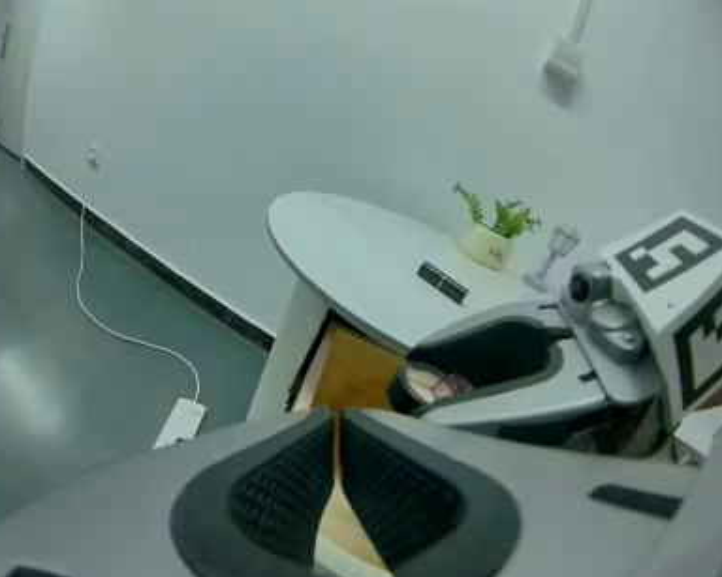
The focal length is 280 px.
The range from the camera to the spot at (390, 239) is 19.9 inches.
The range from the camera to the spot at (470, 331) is 7.9 inches.
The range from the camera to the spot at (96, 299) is 35.7 inches.
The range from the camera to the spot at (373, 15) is 24.1 inches.
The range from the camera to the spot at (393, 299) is 12.1 inches.
